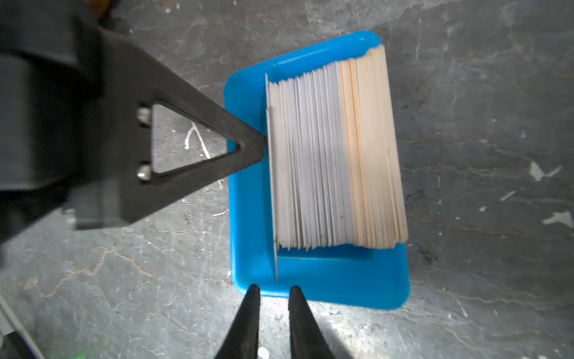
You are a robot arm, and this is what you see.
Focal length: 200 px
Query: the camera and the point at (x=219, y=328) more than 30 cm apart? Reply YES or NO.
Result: NO
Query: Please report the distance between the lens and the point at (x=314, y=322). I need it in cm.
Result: 6.9 cm
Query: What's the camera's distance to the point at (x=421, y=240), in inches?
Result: 4.9 in
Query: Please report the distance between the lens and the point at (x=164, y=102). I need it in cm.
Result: 8.6 cm
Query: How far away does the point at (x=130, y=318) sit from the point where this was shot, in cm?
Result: 21.3 cm
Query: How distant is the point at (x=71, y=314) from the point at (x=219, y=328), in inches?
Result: 8.9 in
